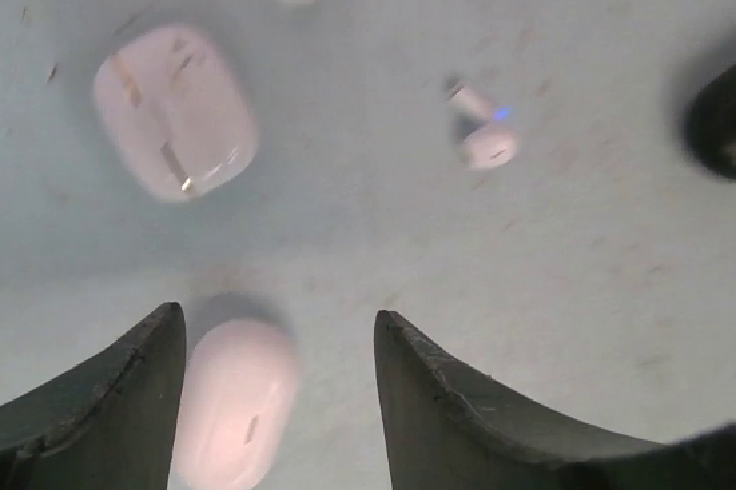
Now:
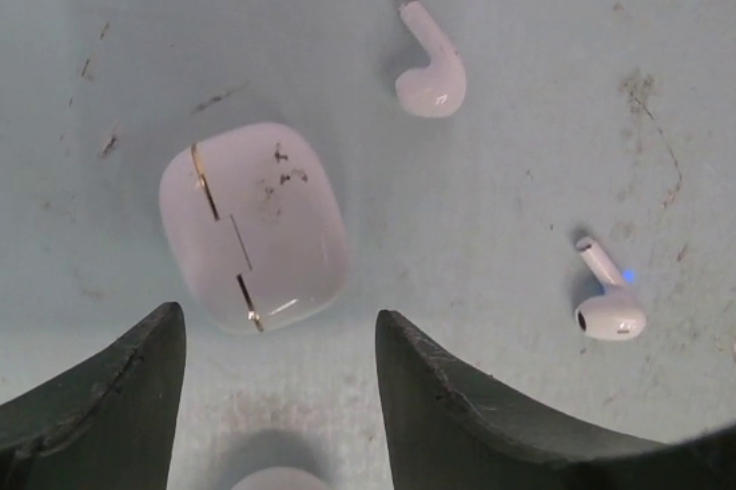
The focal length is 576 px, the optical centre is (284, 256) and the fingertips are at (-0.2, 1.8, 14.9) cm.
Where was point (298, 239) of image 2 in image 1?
[209, 108]
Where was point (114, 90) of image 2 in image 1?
[49, 30]
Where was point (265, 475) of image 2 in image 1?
[225, 328]
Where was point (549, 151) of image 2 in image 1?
[411, 17]
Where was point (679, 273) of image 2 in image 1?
[544, 103]
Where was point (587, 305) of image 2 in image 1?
[469, 141]
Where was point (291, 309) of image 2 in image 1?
[217, 173]
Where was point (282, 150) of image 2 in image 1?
[183, 40]
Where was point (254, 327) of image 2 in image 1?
[188, 194]
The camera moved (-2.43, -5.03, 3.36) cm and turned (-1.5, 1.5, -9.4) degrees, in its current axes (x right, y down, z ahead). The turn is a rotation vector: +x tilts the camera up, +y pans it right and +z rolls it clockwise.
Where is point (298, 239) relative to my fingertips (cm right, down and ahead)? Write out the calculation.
Same point in image 1: (209, 108)
Lens distortion: small
Corrected for the turn = (209, 108) rotated by (1.5, -1.5, 9.4) degrees = (220, 80)
Disparity in y = 80 − 239 = -159 px
Pixels from centre = 80 − 256 = -176 px
Depth = (focal length × move down − pixels from centre × move ahead) ÷ disparity = (576 × (-5.03) − (-176) × 3.36) ÷ (-159) = (-2897.28 − (-591.36)) ÷ (-159) = -2305.92 ÷ (-159) = 14.5 cm
Right of the camera = (x − centre x) × depth ÷ focal length = (298 − 284) × 14.5 ÷ 576 = 0.4 cm
Down from the camera = (y − centre y) × depth ÷ focal length = (239 − 256) × 14.5 ÷ 576 = -0.4 cm
Offset = (right, down, depth) − fingertips = (0.4, -0.4, 14.5) − (-0.2, 1.8, 14.9) = (0.6, -2.2, -0.4) cm
Between the fingers? maybe
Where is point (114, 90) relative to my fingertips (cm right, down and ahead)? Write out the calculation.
Same point in image 1: (49, 30)
Lens distortion: small
Corrected for the turn = (49, 30) rotated by (1.5, -1.5, 9.4) degrees = (71, -28)
Disparity in y = -28 − 90 = -118 px
Pixels from centre = -28 − 256 = -284 px
Depth = (focal length × move down − pixels from centre × move ahead) ÷ disparity = (576 × (-5.03) − (-284) × 3.36) ÷ (-118) = (-2897.28 − (-954.24)) ÷ (-118) = -1943.04 ÷ (-118) = 16.5 cm
Right of the camera = (x − centre x) × depth ÷ focal length = (114 − 284) × 16.5 ÷ 576 = -4.9 cm
Down from the camera = (y − centre y) × depth ÷ focal length = (90 − 256) × 16.5 ÷ 576 = -4.8 cm
Offset = (right, down, depth) − fingertips = (-4.9, -4.8, 16.5) − (-0.2, 1.8, 14.9) = (-4.7, -6.6, 1.6) cm
Between the fingers? no
